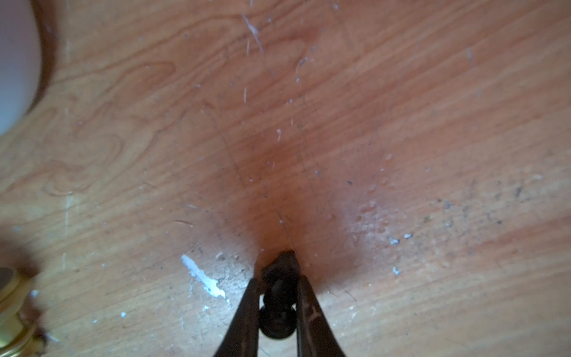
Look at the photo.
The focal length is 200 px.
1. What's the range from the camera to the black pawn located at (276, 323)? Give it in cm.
I'd estimate 8.6 cm.
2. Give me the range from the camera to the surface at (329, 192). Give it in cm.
Maybe 8.8 cm.
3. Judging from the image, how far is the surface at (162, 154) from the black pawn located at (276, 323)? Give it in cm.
They're about 8.4 cm apart.
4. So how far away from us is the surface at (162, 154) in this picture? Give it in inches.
Close to 3.4 in.
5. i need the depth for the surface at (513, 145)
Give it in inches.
Close to 3.2 in.
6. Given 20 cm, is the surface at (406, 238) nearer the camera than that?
Yes
